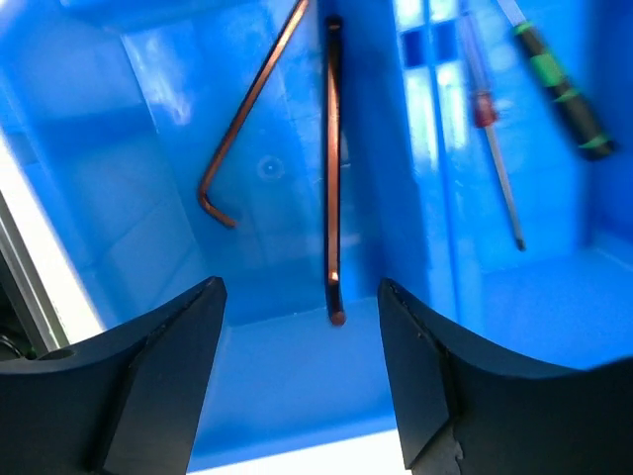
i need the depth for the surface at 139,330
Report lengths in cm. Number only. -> 9.1
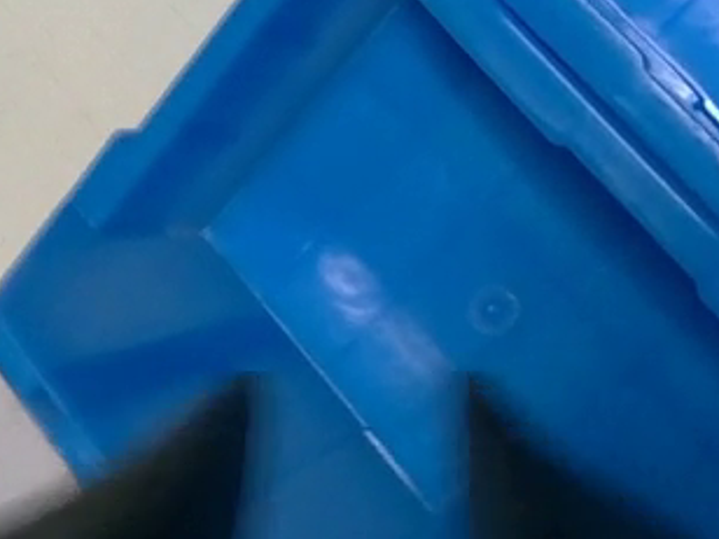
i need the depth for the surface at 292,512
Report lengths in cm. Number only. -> 25.8
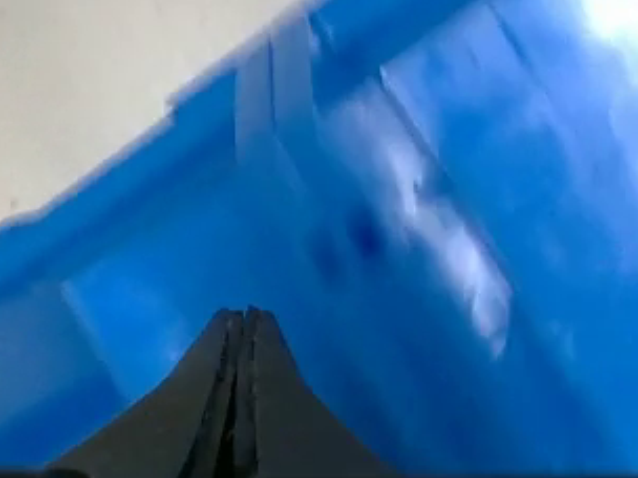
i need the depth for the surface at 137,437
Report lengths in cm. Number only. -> 8.7
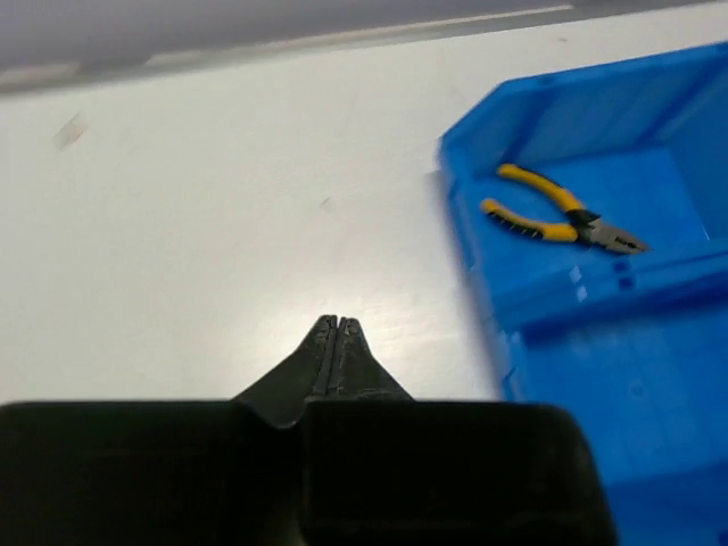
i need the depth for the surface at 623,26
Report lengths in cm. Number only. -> 46.5
